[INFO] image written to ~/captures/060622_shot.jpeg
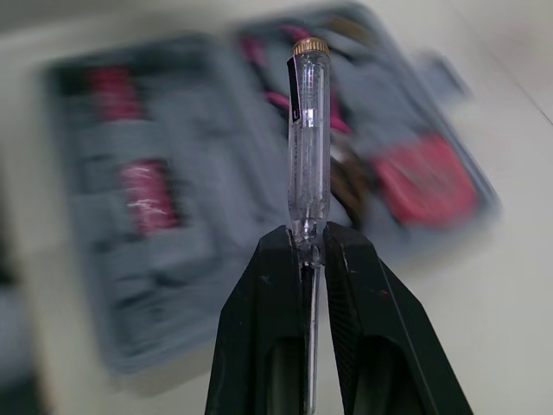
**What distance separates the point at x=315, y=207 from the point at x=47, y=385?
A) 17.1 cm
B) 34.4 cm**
A)

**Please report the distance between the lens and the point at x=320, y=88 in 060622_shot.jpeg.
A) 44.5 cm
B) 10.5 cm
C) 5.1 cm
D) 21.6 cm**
B)

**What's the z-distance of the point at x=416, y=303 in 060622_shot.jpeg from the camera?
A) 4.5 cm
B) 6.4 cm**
B)

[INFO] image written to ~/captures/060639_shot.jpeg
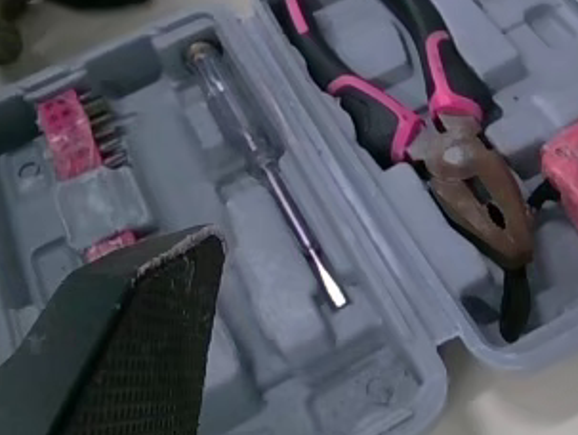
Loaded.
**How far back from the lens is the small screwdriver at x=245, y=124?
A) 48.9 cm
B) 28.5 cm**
B)

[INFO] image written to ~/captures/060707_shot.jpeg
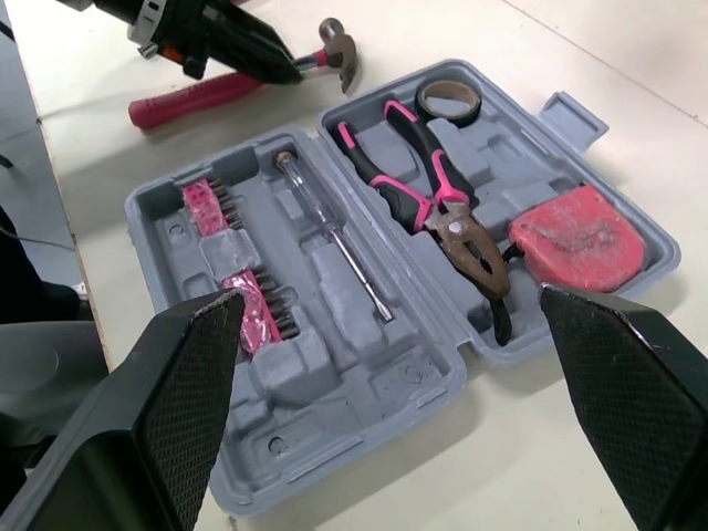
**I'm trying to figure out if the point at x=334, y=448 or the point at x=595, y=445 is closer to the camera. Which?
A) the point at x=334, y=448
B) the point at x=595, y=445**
B)

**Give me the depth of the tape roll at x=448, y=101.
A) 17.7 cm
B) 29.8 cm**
B)

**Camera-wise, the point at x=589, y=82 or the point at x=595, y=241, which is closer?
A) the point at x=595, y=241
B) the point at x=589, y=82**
A)

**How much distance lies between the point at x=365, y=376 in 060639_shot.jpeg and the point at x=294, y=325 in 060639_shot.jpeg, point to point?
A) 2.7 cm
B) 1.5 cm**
A)

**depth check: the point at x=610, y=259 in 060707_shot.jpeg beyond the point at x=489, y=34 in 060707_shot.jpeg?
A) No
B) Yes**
A)

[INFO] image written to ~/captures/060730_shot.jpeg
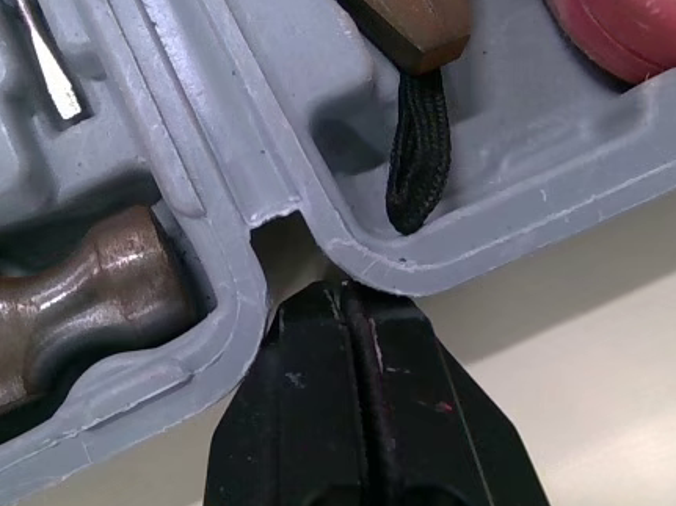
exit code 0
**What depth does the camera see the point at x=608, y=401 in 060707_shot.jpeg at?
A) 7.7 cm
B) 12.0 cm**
A)

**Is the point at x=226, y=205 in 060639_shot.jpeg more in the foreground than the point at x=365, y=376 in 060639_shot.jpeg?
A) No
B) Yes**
A)

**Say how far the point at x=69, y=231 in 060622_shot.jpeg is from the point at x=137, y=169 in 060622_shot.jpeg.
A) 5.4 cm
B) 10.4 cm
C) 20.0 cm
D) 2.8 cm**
A)

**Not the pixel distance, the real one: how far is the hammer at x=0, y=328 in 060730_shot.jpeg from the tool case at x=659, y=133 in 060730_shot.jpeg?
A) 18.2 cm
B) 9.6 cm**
B)

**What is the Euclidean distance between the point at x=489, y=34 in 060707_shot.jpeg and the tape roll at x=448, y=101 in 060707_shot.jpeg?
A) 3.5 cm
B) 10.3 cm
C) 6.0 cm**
B)

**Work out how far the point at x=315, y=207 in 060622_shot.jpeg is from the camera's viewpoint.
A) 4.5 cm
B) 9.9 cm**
B)

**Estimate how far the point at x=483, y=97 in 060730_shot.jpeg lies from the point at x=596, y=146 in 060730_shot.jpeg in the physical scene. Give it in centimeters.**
2.5 cm.

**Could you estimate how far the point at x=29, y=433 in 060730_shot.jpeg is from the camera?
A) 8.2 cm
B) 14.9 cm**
A)

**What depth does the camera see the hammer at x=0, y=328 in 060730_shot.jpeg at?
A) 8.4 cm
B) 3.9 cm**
A)

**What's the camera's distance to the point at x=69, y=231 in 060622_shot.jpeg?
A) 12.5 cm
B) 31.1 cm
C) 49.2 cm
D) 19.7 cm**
D)

